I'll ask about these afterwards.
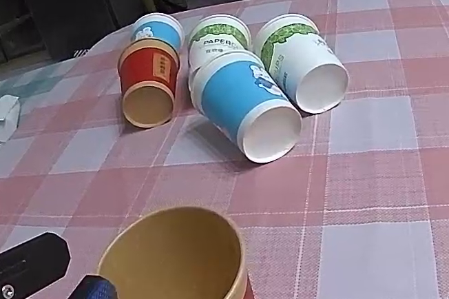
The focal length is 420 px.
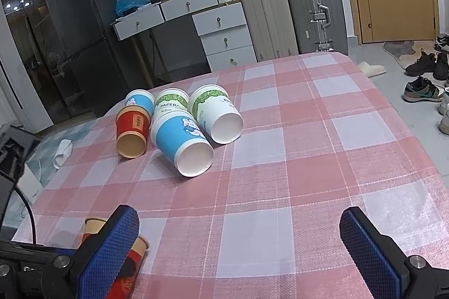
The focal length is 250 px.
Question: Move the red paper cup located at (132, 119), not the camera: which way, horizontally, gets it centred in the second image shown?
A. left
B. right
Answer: B. right

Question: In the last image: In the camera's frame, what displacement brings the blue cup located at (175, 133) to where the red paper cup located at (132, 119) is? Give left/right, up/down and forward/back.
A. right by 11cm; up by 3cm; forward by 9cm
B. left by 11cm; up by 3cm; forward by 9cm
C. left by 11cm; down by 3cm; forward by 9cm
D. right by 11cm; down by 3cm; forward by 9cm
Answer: B. left by 11cm; up by 3cm; forward by 9cm

